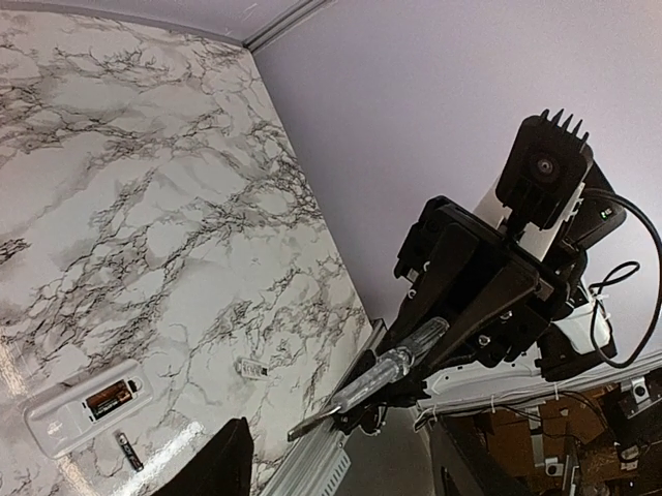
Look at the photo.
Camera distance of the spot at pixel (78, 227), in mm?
294
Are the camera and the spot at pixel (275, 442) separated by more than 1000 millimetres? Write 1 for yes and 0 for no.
0
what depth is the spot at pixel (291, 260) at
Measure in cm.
59.5
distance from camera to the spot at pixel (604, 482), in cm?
192.4
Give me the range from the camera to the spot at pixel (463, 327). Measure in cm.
14.2
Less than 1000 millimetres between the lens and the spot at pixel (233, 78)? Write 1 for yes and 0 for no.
1
